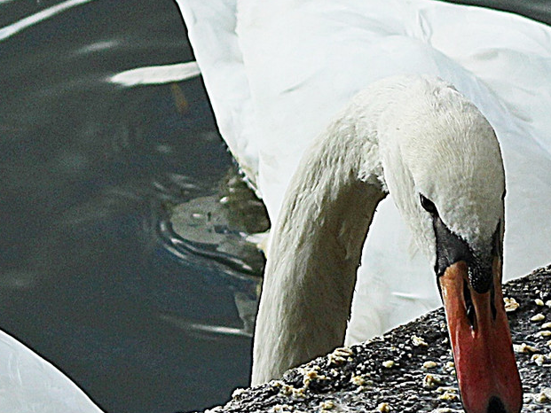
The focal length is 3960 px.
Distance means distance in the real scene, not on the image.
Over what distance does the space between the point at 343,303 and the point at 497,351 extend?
7.44ft

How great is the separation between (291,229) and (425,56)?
2.32 meters

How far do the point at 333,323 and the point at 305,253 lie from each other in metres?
0.17

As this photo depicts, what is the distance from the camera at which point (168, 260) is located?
11.6 m

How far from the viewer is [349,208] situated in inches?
312

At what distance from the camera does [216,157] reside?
12.5 meters

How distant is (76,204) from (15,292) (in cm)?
79

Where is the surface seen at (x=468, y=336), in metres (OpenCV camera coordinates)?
(0.29, 0.19, 5.92)

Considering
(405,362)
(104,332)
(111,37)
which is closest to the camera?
(405,362)

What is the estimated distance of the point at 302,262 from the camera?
8008mm

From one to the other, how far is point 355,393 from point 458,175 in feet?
2.22

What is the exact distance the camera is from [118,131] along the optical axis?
12702 mm

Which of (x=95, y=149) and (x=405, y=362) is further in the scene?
(x=95, y=149)

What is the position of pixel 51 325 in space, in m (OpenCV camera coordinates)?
(-0.62, 0.33, 11.00)

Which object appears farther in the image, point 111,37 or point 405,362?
point 111,37

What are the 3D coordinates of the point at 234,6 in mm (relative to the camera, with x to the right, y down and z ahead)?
(-125, -612, 12119)

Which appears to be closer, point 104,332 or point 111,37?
point 104,332

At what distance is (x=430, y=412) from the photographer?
6.01 meters

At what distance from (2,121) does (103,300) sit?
1.68 meters

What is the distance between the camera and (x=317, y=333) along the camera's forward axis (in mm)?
8078

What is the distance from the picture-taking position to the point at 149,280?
11.4 meters

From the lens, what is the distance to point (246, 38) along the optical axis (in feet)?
38.0

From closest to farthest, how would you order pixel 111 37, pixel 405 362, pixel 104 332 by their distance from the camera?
pixel 405 362 < pixel 104 332 < pixel 111 37
